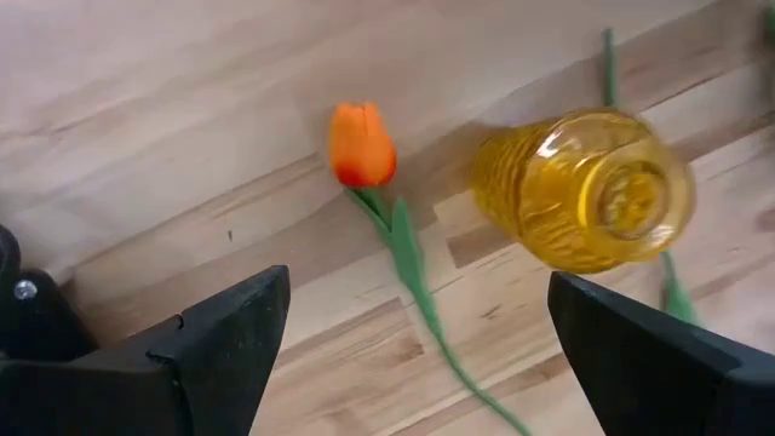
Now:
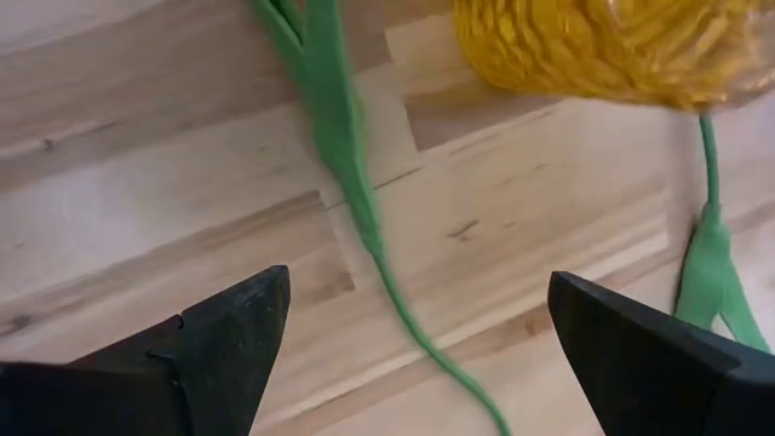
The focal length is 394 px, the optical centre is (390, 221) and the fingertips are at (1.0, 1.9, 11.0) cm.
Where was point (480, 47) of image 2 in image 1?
[486, 209]
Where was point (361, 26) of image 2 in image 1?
[419, 204]
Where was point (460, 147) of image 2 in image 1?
[484, 262]
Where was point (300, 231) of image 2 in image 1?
[390, 320]
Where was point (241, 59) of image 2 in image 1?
[355, 232]
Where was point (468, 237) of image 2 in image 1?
[493, 317]
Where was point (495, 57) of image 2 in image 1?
[491, 214]
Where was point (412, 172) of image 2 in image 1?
[454, 281]
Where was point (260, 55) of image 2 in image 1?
[365, 229]
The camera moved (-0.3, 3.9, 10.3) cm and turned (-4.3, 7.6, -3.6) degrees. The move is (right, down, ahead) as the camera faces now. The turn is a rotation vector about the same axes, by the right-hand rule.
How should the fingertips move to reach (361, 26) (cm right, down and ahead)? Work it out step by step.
Match in image 1: (419, 204)
Lens distortion: small
With the camera's turn undone = (419, 204) rotated by (4.3, -7.6, 3.6) degrees = (369, 174)
Disparity in y = 174 - 26 = 148 px
Pixels from centre = 174 - 221 = -47 px
Depth = (focal length * move down - pixels from centre * move ahead) / disparity = (394 * 3.9 - (-47) * 10.3) / 148 = (1536.6 - (-484.1)) / 148 = 2020.7 / 148 = 13.7 cm
Right of the camera = (x - centre x) * depth / focal length = (361 - 390) * 13.7 / 394 = -1.0 cm
Down from the camera = (y - centre y) * depth / focal length = (26 - 221) * 13.7 / 394 = -6.8 cm
Offset = (right, down, depth) - fingertips = (-1.0, -6.8, 13.7) - (1.0, 1.9, 11.0) = (-2.0, -8.7, 2.7) cm
Would closing now pinch that exact spot? no
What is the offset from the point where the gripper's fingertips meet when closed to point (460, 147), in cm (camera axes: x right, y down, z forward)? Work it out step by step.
Match in image 1: (484, 262)
Lens distortion: small
With the camera's turn undone = (484, 262) rotated by (4.3, -7.6, 3.6) degrees = (428, 236)
Disparity in y = 236 - 147 = 89 px
Pixels from centre = 236 - 221 = 15 px
Depth = (focal length * move down - pixels from centre * move ahead) / disparity = (394 * 3.9 - 15 * 10.3) / 89 = (1536.6 - 154.5) / 89 = 1382.1 / 89 = 15.5 cm
Right of the camera = (x - centre x) * depth / focal length = (460 - 390) * 15.5 / 394 = 2.8 cm
Down from the camera = (y - centre y) * depth / focal length = (147 - 221) * 15.5 / 394 = -2.9 cm
Offset = (right, down, depth) - fingertips = (2.8, -2.9, 15.5) - (1.0, 1.9, 11.0) = (1.8, -4.8, 4.5) cm
Would closing now pinch that exact spot? no
